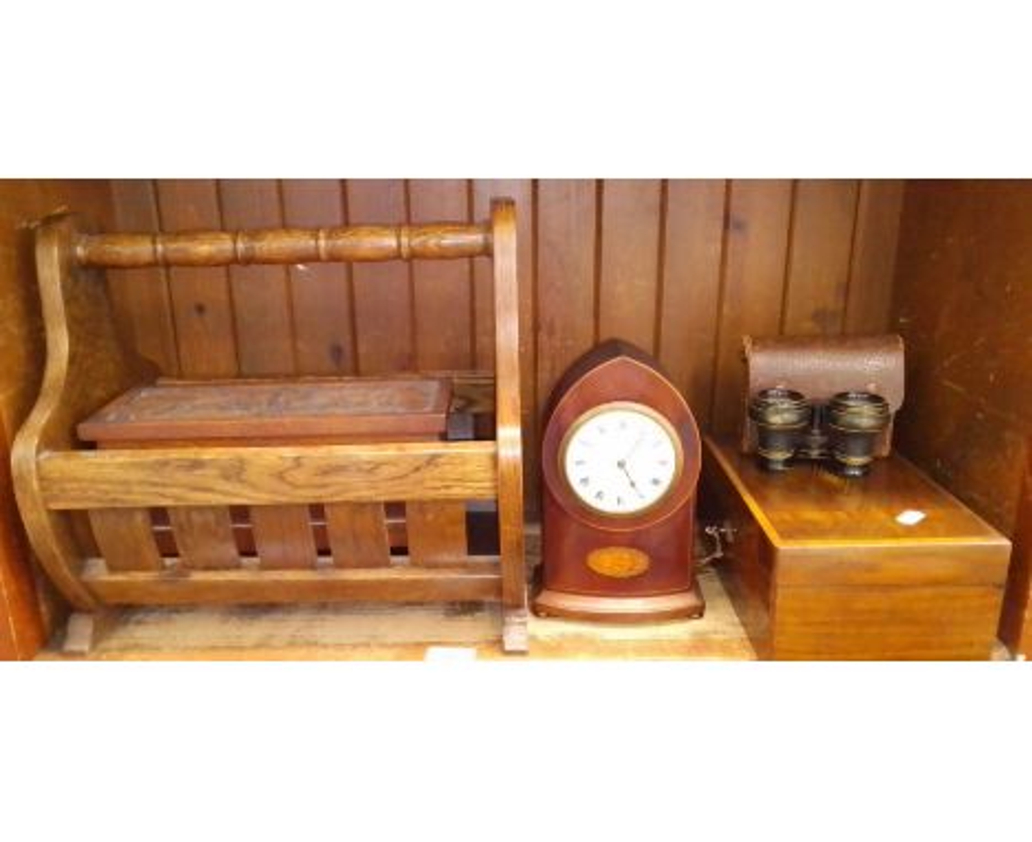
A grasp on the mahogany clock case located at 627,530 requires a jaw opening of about twelve centimetres.
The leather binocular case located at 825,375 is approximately fourteen centimetres in width.
